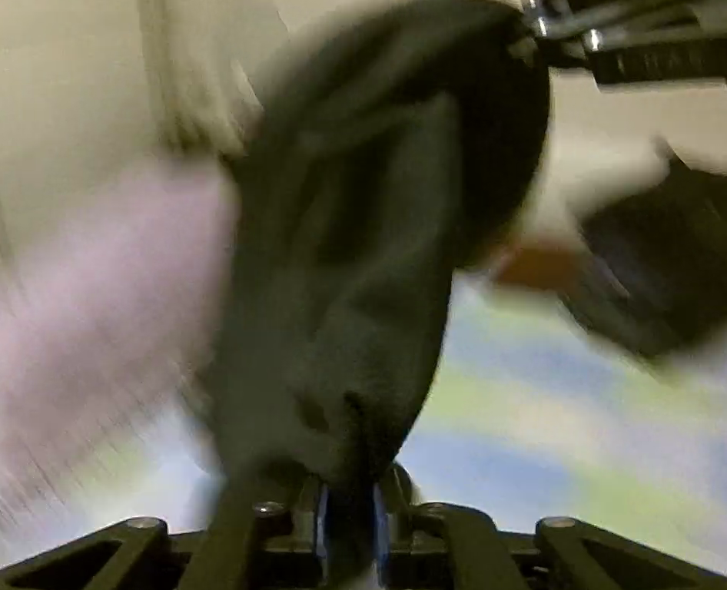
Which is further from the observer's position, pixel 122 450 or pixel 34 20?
pixel 34 20

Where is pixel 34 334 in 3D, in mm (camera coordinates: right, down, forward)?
(-508, 51, 779)

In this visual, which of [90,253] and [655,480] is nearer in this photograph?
[655,480]

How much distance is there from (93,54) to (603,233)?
5.805 ft

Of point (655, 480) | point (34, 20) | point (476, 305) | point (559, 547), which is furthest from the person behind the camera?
point (34, 20)

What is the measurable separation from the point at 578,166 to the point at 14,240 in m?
1.78

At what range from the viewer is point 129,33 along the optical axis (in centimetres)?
183.4

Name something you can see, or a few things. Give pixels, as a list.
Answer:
- dark garment (359,220)

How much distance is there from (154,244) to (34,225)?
1.16 meters

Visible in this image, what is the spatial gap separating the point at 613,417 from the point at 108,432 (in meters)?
0.73

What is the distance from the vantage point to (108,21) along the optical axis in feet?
5.77

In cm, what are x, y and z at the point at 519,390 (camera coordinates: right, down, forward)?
(23.4, 14.1, 83.1)

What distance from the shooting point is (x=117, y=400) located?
0.78 metres

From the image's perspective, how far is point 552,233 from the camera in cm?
130.2

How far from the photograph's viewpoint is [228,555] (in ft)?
0.26

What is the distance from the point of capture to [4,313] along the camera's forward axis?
2.671ft

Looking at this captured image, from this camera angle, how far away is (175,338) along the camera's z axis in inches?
34.08

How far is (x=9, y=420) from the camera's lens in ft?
2.25
